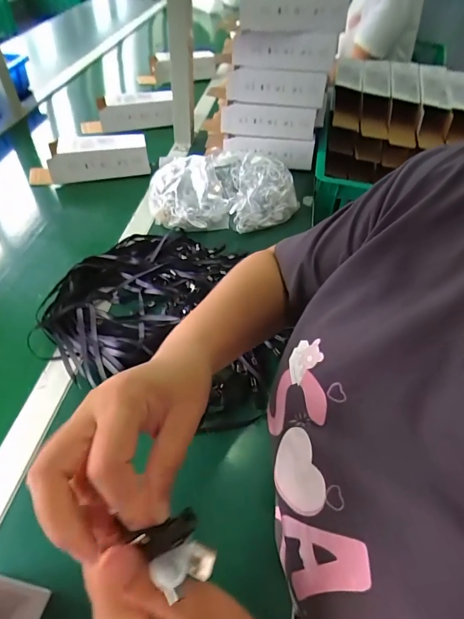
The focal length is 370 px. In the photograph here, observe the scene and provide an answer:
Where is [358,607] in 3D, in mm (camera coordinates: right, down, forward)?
(67, 158, 194)

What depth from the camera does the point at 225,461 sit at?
43.4 centimetres

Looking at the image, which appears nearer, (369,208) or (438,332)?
(438,332)

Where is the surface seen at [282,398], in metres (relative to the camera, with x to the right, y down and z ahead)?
(0.039, 0.069, 0.284)

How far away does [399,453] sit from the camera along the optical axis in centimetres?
20.7

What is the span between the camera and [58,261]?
64.7cm

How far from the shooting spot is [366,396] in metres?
0.233

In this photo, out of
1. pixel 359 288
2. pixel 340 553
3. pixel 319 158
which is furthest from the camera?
pixel 319 158

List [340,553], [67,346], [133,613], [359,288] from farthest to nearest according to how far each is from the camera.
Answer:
[67,346] → [359,288] → [340,553] → [133,613]

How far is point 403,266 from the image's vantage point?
24.3cm

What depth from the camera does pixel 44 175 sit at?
0.741 m

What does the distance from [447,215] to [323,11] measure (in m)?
0.563

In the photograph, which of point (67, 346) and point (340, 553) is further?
point (67, 346)

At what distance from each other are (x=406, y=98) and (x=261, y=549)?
0.846 metres

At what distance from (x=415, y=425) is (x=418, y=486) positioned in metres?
0.031

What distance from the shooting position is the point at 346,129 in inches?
31.33

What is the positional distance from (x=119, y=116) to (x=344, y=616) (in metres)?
1.009

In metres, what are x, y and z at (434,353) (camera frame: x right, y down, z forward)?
(0.117, 0.025, 0.211)

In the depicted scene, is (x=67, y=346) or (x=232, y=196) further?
(x=232, y=196)

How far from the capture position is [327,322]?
0.286 m

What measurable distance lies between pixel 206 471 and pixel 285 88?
677mm

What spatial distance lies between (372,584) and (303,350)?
0.488 feet

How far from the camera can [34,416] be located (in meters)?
0.444
